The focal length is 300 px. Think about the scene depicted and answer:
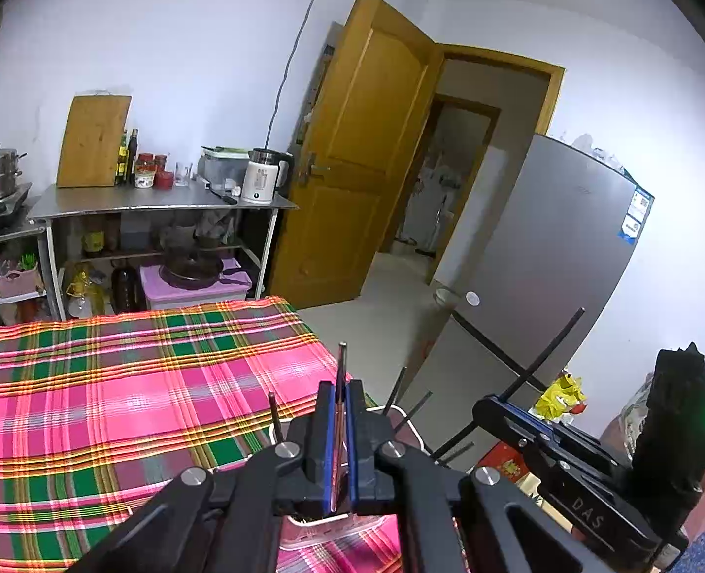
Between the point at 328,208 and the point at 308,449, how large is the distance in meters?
1.642

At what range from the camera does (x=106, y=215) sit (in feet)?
3.350

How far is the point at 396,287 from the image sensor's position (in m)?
2.787

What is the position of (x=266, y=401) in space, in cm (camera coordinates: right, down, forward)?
(-12.9, 17.3, 42.2)

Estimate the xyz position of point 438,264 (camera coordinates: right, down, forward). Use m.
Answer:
(0.892, -0.232, 3.059)

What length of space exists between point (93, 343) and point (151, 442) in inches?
8.90

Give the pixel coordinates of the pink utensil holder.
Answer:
[404, 419]

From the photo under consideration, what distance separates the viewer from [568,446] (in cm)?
14.2

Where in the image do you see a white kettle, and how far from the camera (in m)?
[261,179], 1.187 m

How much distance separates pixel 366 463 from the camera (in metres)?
0.071

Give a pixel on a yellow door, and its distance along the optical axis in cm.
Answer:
(367, 169), 168.1 cm

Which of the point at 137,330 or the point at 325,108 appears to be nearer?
the point at 137,330

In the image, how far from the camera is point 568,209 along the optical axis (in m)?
0.787

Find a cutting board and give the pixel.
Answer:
(91, 142)

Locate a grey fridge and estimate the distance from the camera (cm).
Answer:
[540, 278], 88.6 cm

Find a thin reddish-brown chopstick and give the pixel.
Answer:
[341, 367]

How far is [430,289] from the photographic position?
9.947 ft

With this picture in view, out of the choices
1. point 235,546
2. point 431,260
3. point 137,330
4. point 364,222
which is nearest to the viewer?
point 235,546

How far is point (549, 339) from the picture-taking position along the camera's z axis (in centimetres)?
87.1

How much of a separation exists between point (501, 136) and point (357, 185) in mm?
1727

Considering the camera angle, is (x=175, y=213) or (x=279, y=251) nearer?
(x=175, y=213)

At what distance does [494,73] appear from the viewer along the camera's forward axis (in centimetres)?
223.2

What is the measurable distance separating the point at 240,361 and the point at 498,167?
9.115ft
